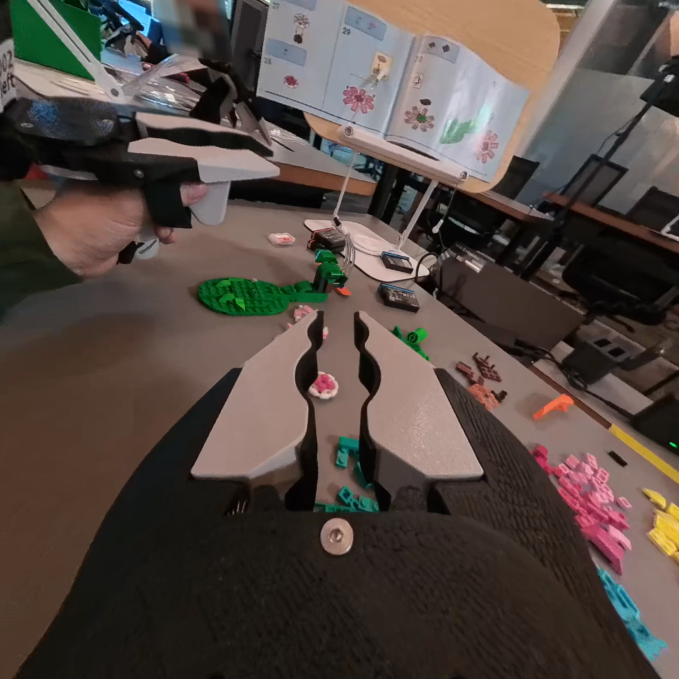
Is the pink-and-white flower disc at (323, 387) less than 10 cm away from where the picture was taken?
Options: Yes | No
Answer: No
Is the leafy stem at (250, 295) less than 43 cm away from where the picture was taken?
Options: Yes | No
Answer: Yes
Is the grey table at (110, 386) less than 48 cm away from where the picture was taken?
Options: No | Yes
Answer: Yes
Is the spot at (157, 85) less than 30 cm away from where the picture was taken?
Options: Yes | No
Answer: No
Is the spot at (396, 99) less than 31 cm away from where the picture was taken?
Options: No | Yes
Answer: No
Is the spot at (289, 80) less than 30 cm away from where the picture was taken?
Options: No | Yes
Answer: No
